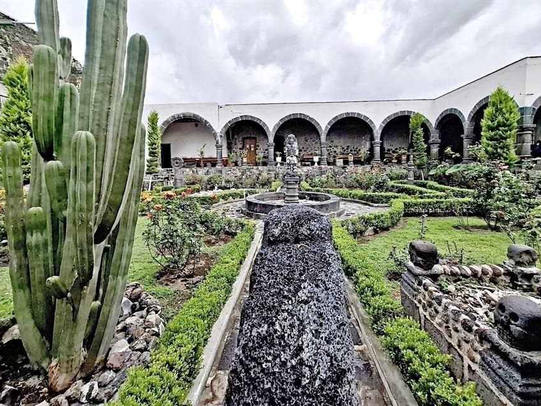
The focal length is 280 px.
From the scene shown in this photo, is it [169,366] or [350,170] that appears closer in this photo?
[169,366]

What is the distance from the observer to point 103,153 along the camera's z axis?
2.05 m

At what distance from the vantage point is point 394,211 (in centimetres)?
779

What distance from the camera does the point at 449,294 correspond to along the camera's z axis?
10.7 ft

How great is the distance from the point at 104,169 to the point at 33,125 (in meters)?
0.49

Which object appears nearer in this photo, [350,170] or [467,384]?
[467,384]

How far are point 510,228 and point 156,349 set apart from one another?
7381mm

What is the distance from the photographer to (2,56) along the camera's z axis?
10.4 meters

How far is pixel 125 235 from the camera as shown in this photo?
2270mm

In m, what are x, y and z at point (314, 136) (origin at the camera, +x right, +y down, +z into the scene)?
(3.42, -5.16, 21.92)

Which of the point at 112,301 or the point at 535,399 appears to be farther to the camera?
the point at 112,301

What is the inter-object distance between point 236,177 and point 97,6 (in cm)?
1475

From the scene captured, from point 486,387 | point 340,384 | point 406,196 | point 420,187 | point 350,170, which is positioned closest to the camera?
point 340,384

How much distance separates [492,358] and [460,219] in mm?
7286

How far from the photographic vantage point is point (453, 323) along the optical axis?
2.38m

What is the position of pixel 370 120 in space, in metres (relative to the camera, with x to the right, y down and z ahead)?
(6.90, -5.68, 19.40)

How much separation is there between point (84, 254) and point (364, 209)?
31.3ft

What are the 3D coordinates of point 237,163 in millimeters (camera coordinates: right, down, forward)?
(-2282, -2769, 19784)

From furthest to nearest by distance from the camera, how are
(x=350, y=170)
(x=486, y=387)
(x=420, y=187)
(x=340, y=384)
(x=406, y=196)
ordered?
(x=350, y=170), (x=420, y=187), (x=406, y=196), (x=486, y=387), (x=340, y=384)

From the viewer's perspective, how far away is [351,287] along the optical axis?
4091mm

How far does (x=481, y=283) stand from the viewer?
3687 millimetres

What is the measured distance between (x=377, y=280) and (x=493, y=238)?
4.64m

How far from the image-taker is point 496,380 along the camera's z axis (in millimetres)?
1856
